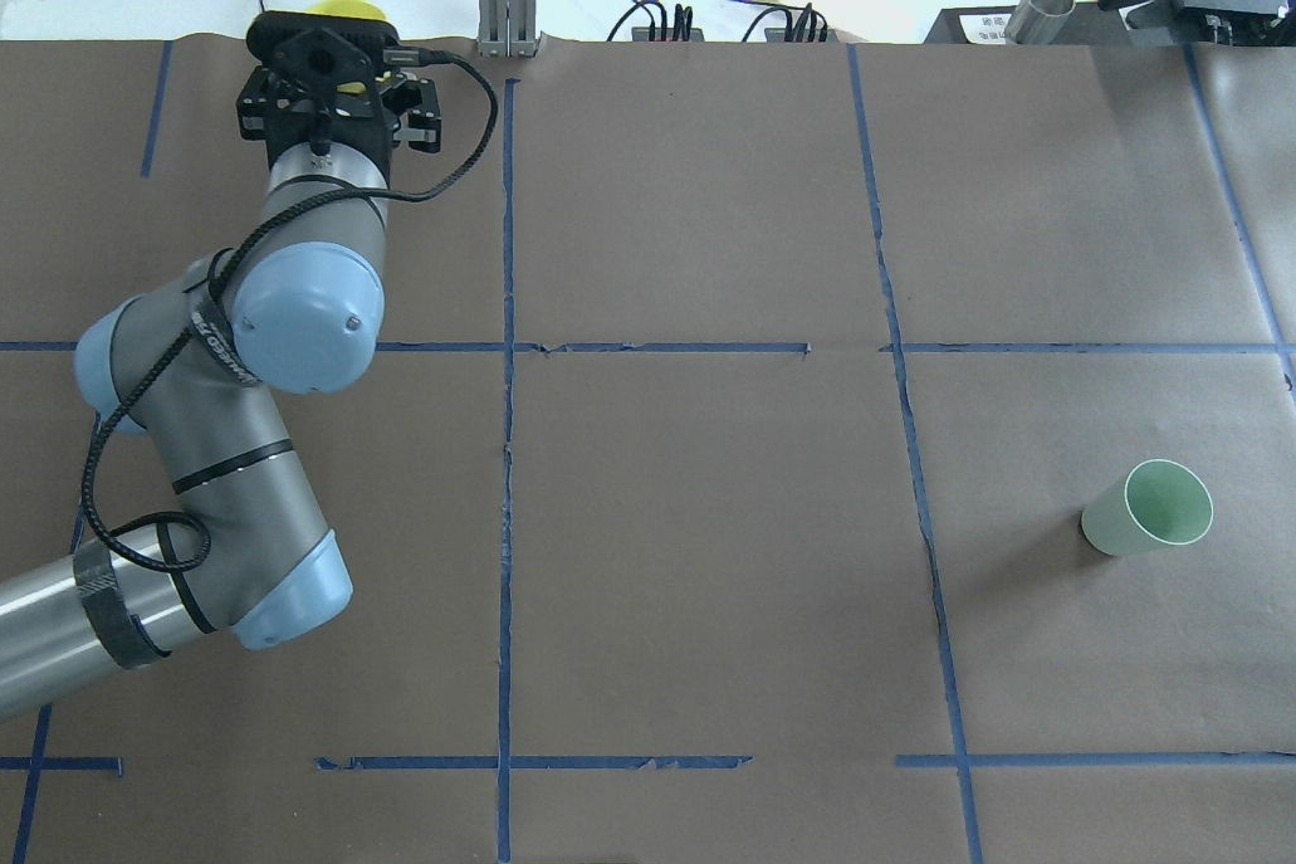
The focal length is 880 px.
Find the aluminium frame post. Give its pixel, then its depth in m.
(508, 29), 0.993 m
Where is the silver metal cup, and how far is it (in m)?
(1026, 25), 1.078 m
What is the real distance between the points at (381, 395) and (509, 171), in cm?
29.9
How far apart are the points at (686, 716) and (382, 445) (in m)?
0.378
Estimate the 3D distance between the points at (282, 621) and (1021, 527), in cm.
68.9
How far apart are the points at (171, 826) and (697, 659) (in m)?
0.470
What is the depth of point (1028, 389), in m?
0.888
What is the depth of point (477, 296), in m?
0.920
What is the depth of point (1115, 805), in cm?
75.0
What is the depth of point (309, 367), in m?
0.480
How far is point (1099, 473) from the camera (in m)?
0.853
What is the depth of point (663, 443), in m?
0.860
